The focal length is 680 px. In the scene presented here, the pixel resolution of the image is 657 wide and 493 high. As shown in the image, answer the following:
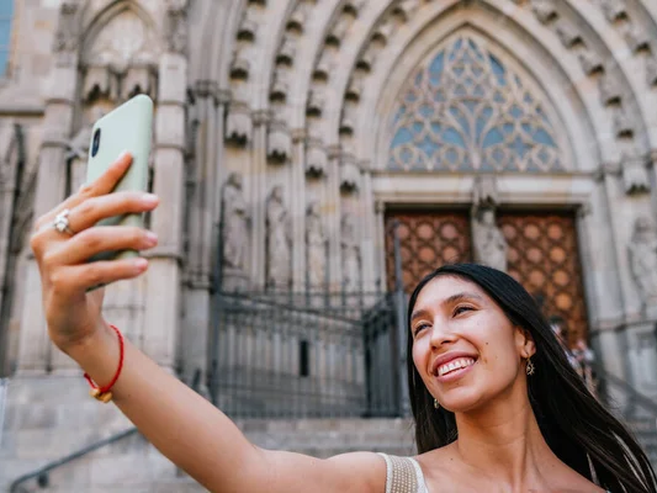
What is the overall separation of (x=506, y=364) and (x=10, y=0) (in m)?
10.7

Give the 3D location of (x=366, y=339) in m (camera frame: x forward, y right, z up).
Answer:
(8.64, 0.49, -1.19)

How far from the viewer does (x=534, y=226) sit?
11127mm

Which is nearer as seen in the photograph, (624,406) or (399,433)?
(399,433)

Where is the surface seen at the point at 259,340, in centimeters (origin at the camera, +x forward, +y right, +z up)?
(857, -88, -120)

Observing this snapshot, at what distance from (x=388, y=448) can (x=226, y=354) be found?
8.05ft

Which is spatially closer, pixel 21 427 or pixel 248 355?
pixel 21 427

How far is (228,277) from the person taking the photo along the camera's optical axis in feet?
27.6

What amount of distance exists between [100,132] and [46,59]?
949cm

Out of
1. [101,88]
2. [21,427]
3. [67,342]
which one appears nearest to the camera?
[67,342]

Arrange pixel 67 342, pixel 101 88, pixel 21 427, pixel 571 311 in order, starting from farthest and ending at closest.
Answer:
pixel 571 311 → pixel 101 88 → pixel 21 427 → pixel 67 342

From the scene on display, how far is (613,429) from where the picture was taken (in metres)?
1.77

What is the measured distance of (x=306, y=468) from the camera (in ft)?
4.20

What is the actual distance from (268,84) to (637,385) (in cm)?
664

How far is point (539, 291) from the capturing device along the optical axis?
35.1ft

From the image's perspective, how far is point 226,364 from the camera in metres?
7.79

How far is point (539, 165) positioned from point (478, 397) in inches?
406

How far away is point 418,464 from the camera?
5.01 ft

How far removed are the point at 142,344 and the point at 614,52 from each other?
8723 mm

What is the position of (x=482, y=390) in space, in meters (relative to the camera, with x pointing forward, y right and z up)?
(1.51, 0.34, -0.32)

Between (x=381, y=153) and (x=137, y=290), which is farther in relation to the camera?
(x=381, y=153)

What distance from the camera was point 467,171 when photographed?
1072 centimetres

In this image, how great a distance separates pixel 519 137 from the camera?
1136 centimetres
